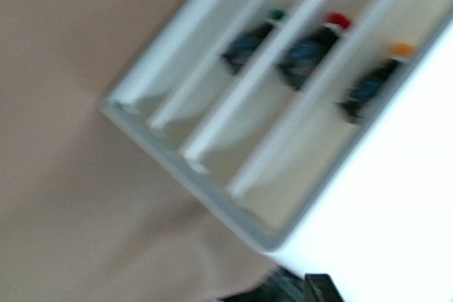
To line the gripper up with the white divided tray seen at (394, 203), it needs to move 17.6 cm to the right.
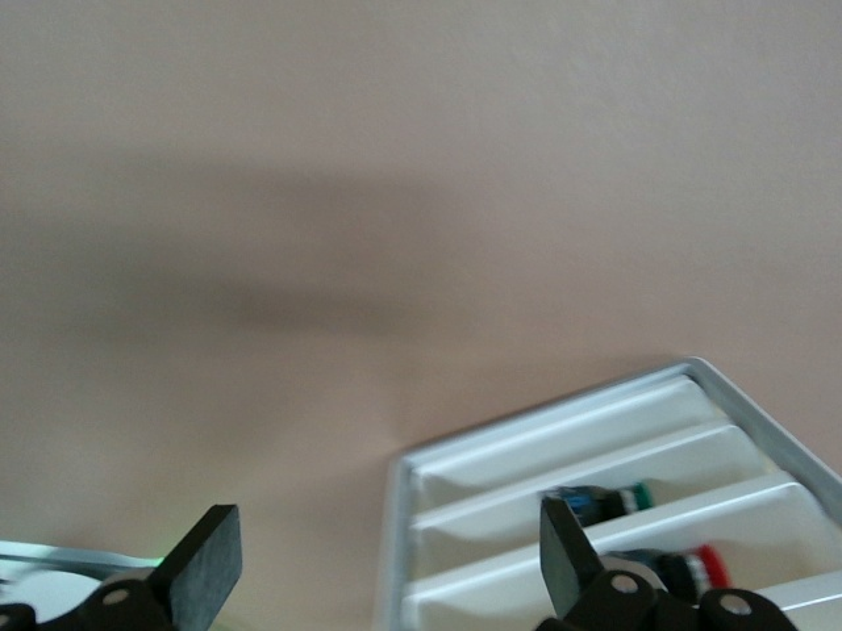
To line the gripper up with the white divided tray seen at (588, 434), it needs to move 14.8 cm to the right.
